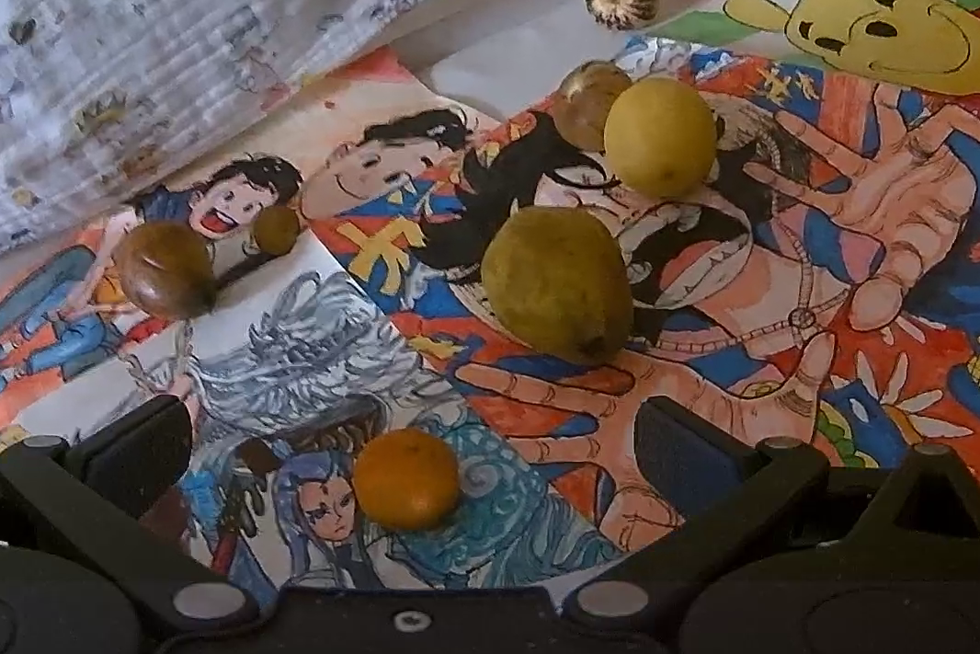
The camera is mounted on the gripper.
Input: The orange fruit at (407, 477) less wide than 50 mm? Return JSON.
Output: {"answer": true}
